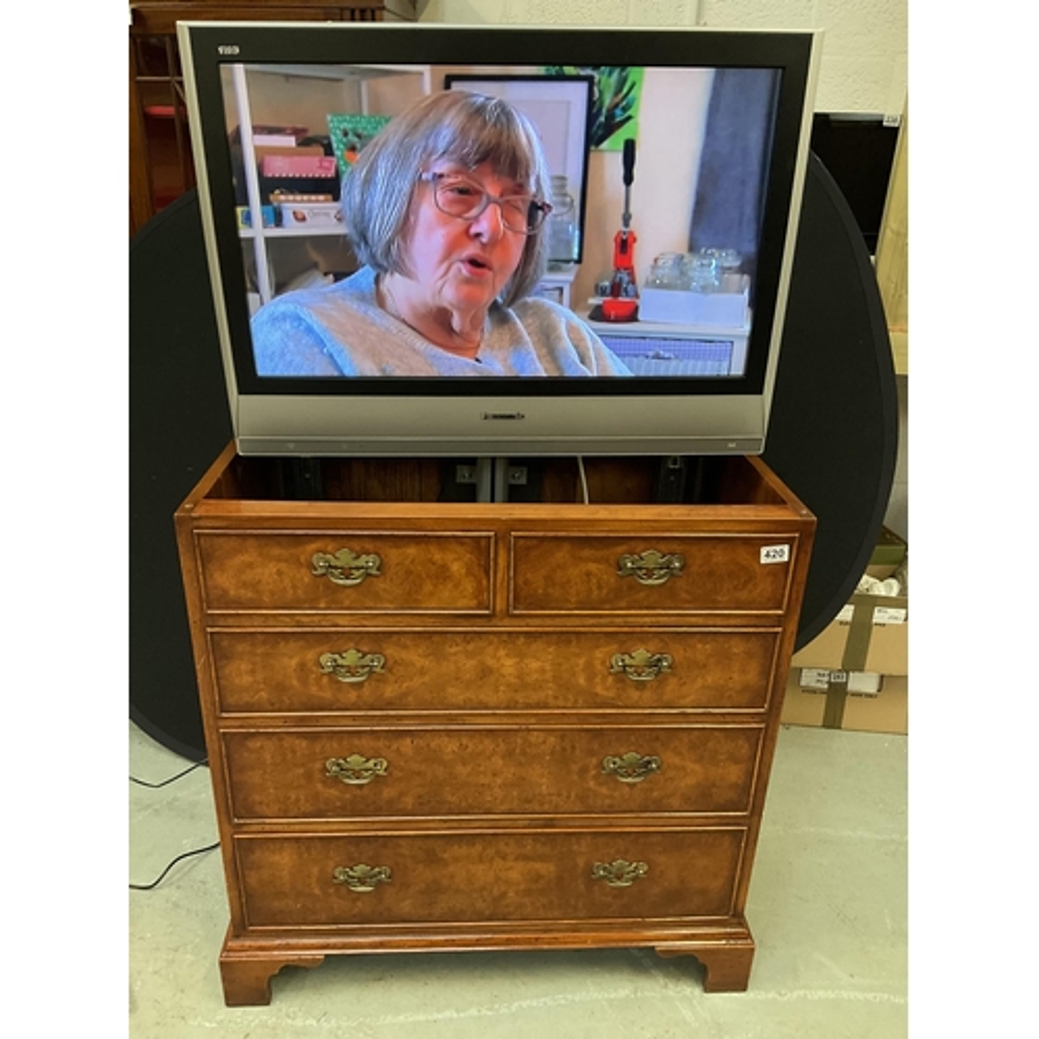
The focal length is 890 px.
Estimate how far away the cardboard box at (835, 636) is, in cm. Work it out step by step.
Edge pixels: (793, 657), (907, 657)
Actual size: about 26.4 cm
Apparent size = 907 - 793 = 114 px
Distance = focal length * actual size / apparent size = 890 * 26.4 / 114 = 206.1 cm
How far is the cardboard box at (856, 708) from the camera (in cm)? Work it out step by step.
Edge pixels: (785, 697), (907, 706)
Actual size: about 29.7 cm
Apparent size = sqrt((907 - 785)^2 + (706 - 697)^2) = 122 px
Distance = focal length * actual size / apparent size = 890 * 29.7 / 122 = 216.7 cm
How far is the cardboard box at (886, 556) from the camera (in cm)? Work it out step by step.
Edge pixels: (891, 530), (873, 577)
Actual size: about 11.9 cm
Apparent size = sqrt((891 - 873)^2 + (577 - 530)^2) = 50 px
Distance = focal length * actual size / apparent size = 890 * 11.9 / 50 = 211.8 cm
